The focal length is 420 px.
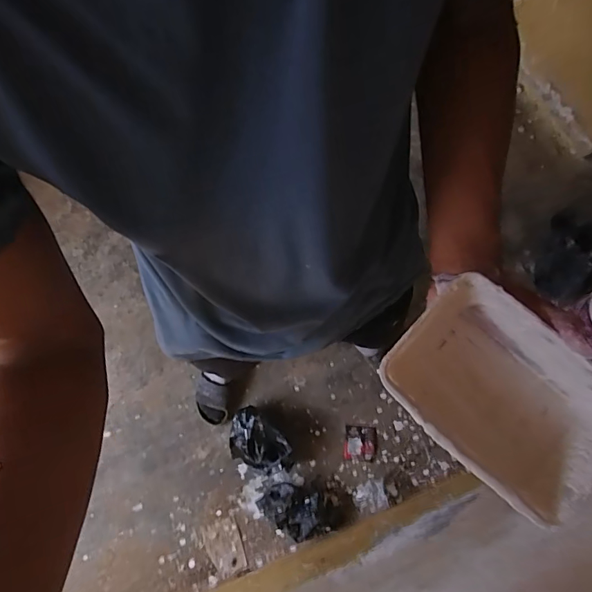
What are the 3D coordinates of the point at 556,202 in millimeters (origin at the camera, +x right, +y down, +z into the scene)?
(737, -265, 1199)

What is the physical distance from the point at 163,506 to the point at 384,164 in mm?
1143

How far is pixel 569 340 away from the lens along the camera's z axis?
1.061 ft

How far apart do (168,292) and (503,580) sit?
0.513 m

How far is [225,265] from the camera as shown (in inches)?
14.86

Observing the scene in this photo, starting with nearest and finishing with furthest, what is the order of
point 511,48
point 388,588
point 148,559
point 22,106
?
point 22,106
point 511,48
point 388,588
point 148,559

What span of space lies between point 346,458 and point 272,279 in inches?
36.44

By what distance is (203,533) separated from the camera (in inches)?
44.18

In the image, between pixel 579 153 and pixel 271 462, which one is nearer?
pixel 271 462

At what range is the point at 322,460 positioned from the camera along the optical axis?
1.180 metres

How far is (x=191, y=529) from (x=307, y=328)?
947mm

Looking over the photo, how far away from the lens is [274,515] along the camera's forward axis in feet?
3.493

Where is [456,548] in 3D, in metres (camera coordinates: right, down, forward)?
(0.249, 0.390, 0.657)

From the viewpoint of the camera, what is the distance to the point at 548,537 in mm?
566

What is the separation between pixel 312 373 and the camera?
1262 millimetres

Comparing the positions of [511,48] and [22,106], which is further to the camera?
[511,48]

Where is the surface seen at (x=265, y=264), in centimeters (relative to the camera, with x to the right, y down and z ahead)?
(-2.7, -2.8, 37.4)

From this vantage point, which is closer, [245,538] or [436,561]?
[436,561]

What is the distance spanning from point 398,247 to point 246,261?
186 mm

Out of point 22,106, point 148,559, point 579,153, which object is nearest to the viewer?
point 22,106

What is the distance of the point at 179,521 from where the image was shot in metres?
1.133

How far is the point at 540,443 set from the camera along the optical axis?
1.143 feet

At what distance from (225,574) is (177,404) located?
0.456 metres
